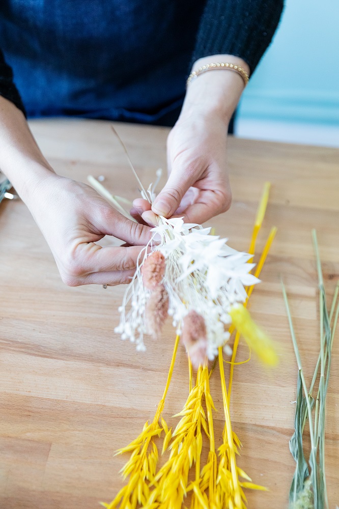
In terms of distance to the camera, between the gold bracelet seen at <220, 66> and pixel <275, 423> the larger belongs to the gold bracelet seen at <220, 66>.
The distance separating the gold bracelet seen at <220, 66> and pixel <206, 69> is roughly 1.6 cm.
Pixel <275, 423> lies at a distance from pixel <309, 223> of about 24.4 cm.
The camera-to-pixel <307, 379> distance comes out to 46.0 cm.
